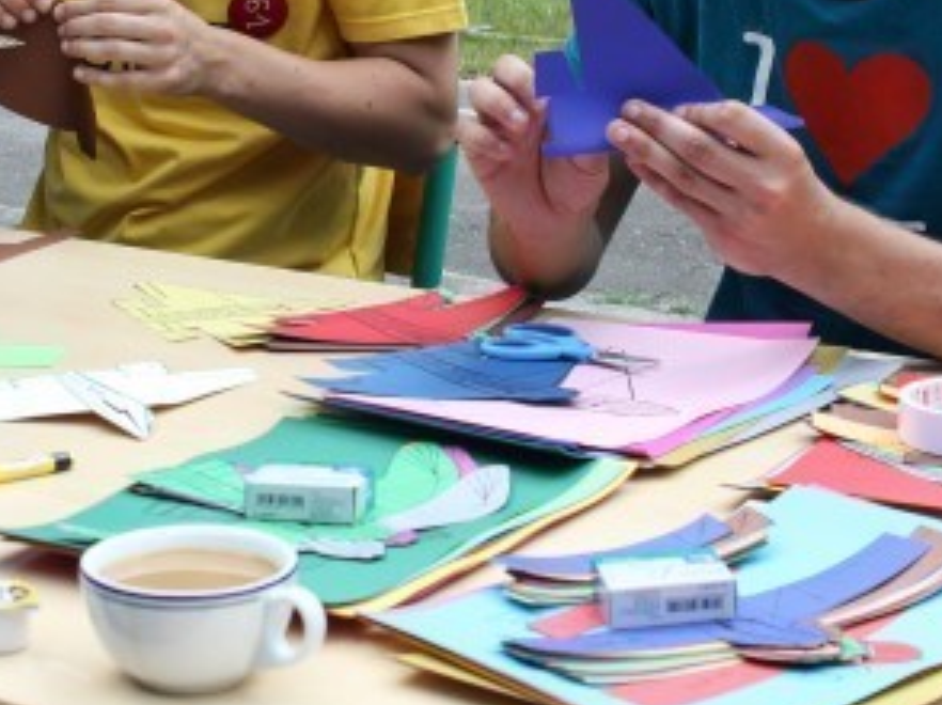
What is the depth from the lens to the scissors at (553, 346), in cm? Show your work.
Opposite edges: (476, 346), (646, 358)
True size across the view ~ 15.0 cm
Size in pixels = sqrt((646 - 476)**2 + (358 - 346)**2) = 170 px
Focal length ~ 2270 px
Depth = focal length * true size / size in pixels = 2270 * 15.0 / 170 = 200.3 cm
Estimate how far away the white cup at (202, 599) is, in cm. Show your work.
Opposite edges: (87, 609), (326, 610)
True size across the view ~ 13.6 cm
Size in pixels = sqrt((326 - 87)**2 + (610 - 609)**2) = 239 px
Depth = focal length * true size / size in pixels = 2270 * 13.6 / 239 = 129.2 cm
